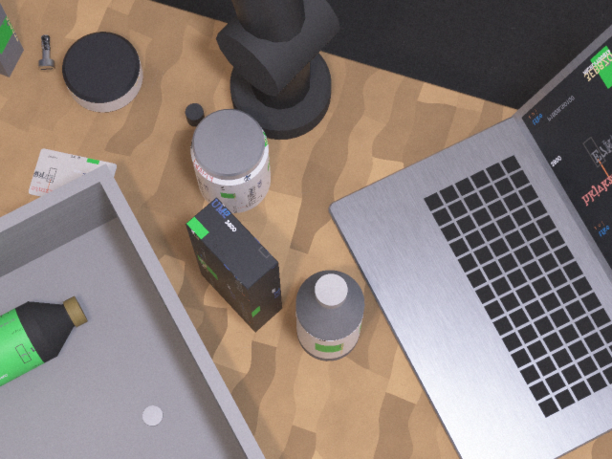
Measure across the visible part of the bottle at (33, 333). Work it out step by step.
Actual size ~ 6.2 cm
Edge pixels: (19, 306), (48, 360)
Size in pixels = sqrt((48 - 19)**2 + (360 - 306)**2) = 61 px
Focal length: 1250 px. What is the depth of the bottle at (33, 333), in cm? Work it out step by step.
Distance = focal length * actual size / size in pixels = 1250 * 6.2 / 61 = 127.0 cm
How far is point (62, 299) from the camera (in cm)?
132.2
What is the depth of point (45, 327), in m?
1.253
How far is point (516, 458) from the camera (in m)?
1.264
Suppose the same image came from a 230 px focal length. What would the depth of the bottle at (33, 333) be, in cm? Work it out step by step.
Distance = focal length * actual size / size in pixels = 230 * 6.2 / 61 = 23.4 cm
